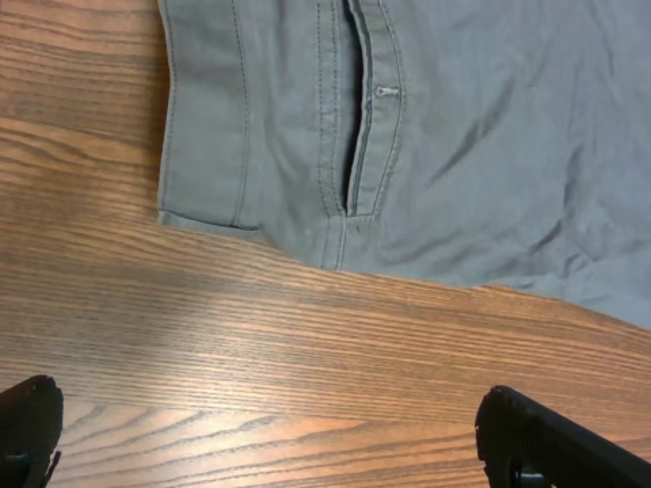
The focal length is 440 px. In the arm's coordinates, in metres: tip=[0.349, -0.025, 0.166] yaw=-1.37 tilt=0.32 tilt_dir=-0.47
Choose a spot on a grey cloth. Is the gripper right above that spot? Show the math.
Grey cloth: pixel (450, 141)
Where the gripper would land: (211, 242)
Gap right in the image ≈ 0.151 m
Gap up in the image ≈ 0.062 m
Image right, in the arm's axes = (cos(yaw), sin(yaw)) = (cos(-1.37), sin(-1.37)) = (0.199, -0.980)
Image up, in the arm's axes = (-sin(yaw), cos(yaw)) = (0.980, 0.199)
Move = gap right × image right + gap up × image up = 0.151 × (0.199, -0.980) + 0.062 × (0.980, 0.199) = (0.091, -0.136) m
New position = tip + move = (0.349, -0.025) + (0.091, -0.136) = (0.440, -0.161) m
Length of the move = √(0.091² + (-0.136)²) = 0.164 m
Lined up (within 0.02 m)? 0.164 ≥ 0.02, so no
